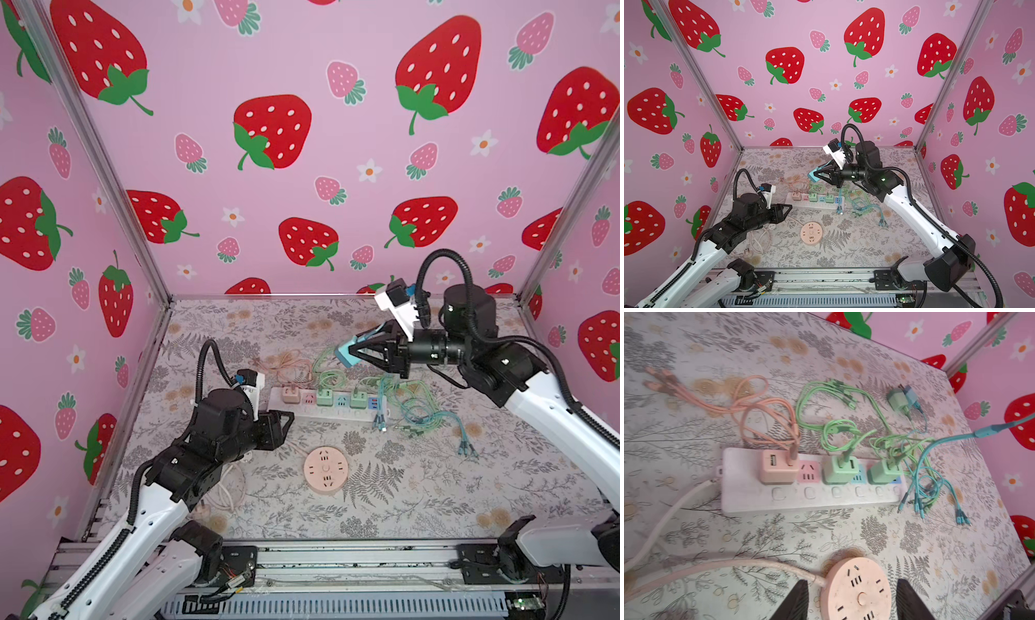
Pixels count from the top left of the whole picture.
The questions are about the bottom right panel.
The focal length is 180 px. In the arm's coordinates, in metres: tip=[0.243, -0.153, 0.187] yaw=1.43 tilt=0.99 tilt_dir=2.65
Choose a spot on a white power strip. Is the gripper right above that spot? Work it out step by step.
White power strip: at (746, 494)
Where the gripper would land: (785, 582)
Error right in the picture ≈ -0.064 m
Error up in the picture ≈ 0.091 m
Picture right, in the arm's axes = (cos(yaw), sin(yaw)) = (cos(1.43), sin(1.43)) = (0.140, 0.990)
Picture up, in the arm's axes = (-sin(yaw), cos(yaw)) = (-0.990, 0.140)
Move = error right * picture right + error up * picture up = -0.064 * (0.140, 0.990) + 0.091 * (-0.990, 0.140) = (-0.099, -0.051) m
New position = tip + move = (0.243, -0.153) + (-0.099, -0.051) = (0.144, -0.204) m
Distance to move = sqrt((-0.099)^2 + (-0.051)^2) = 0.111 m
Lined up (within 0.02 m)? 0.111 >= 0.02, so no
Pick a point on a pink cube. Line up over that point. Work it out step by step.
Pink cube: at (775, 468)
Where the gripper would land: (785, 582)
Error right in the picture ≈ -0.040 m
Error up in the picture ≈ 0.107 m
Picture right, in the arm's axes = (cos(yaw), sin(yaw)) = (cos(1.43), sin(1.43)) = (0.140, 0.990)
Picture up, in the arm's axes = (-sin(yaw), cos(yaw)) = (-0.990, 0.140)
Move = error right * picture right + error up * picture up = -0.040 * (0.140, 0.990) + 0.107 * (-0.990, 0.140) = (-0.112, -0.025) m
New position = tip + move = (0.243, -0.153) + (-0.112, -0.025) = (0.131, -0.178) m
Distance to move = sqrt((-0.112)^2 + (-0.025)^2) = 0.115 m
Lined up already (within 0.02 m)? 0.115 >= 0.02, so no
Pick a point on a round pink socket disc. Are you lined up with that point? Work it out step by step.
Round pink socket disc: at (858, 598)
Where the gripper would land: (785, 582)
Error right in the picture ≈ 0.093 m
Error up in the picture ≈ -0.019 m
Picture right, in the arm's axes = (cos(yaw), sin(yaw)) = (cos(1.43), sin(1.43)) = (0.140, 0.990)
Picture up, in the arm's axes = (-sin(yaw), cos(yaw)) = (-0.990, 0.140)
Move = error right * picture right + error up * picture up = 0.093 * (0.140, 0.990) + (-0.019) * (-0.990, 0.140) = (0.032, 0.089) m
New position = tip + move = (0.243, -0.153) + (0.032, 0.089) = (0.275, -0.064) m
Distance to move = sqrt(0.032^2 + 0.089^2) = 0.095 m
Lined up (within 0.02 m)? 0.095 >= 0.02, so no
